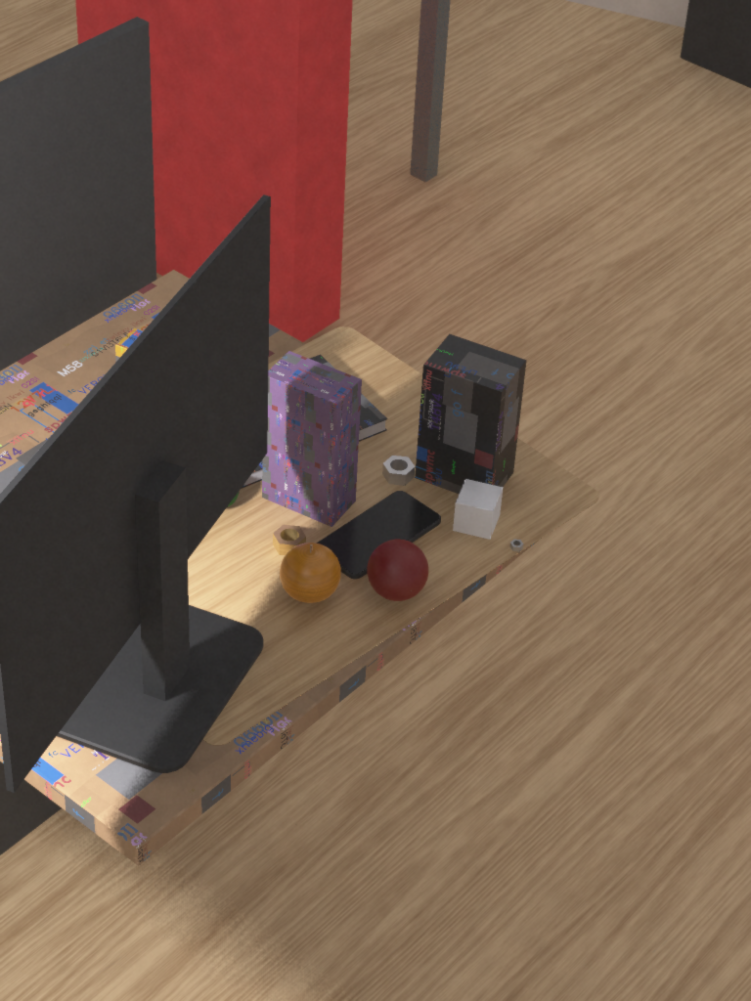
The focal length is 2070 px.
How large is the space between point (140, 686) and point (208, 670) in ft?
0.241

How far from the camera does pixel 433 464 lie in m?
2.374

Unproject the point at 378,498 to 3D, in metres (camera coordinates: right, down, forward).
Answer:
(0.004, -0.003, 2.373)

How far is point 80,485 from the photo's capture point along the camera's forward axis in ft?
5.963

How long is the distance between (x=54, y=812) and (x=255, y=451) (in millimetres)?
1152

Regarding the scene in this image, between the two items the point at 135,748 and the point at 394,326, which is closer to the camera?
the point at 135,748

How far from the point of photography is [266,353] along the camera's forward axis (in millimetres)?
2161

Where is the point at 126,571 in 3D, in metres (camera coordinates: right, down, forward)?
(-0.237, 0.068, 1.977)

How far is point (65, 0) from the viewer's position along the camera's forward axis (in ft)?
16.772

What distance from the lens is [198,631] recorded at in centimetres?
218.4

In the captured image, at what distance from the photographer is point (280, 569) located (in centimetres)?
222.4

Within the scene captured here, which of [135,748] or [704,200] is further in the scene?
[704,200]

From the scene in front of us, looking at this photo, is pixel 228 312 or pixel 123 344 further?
pixel 123 344

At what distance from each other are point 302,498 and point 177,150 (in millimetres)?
1839

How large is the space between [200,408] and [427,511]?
0.403m

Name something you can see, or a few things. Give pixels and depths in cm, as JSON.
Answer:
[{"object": "box", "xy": [312, 438], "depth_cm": 226.4}, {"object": "monitor", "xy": [138, 531], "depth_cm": 196.5}]

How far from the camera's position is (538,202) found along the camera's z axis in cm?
452.2

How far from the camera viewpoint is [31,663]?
183.3 centimetres
